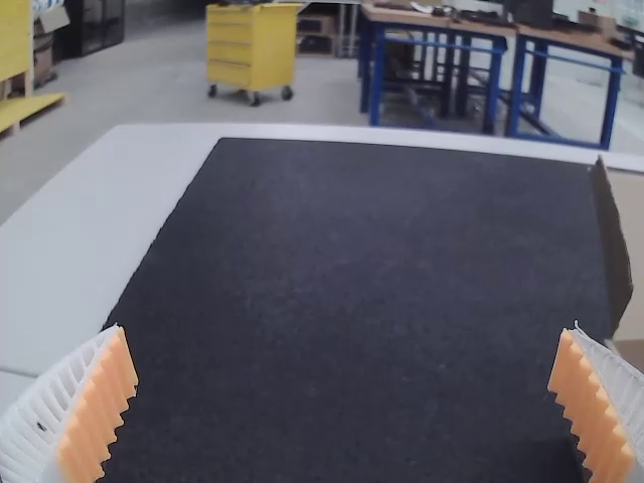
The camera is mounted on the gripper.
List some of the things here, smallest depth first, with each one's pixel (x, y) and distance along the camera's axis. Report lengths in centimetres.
black mat: [305, 312]; 48.5 cm
blue metal workbench: [529, 40]; 293.6 cm
cardboard box: [607, 26]; 297.4 cm
yellow wooden shelf: [16, 110]; 387.8 cm
yellow tool cabinet: [252, 49]; 424.5 cm
cardboard box: [49, 21]; 515.6 cm
cardboard box: [307, 24]; 688.6 cm
cardboard box: [309, 44]; 712.0 cm

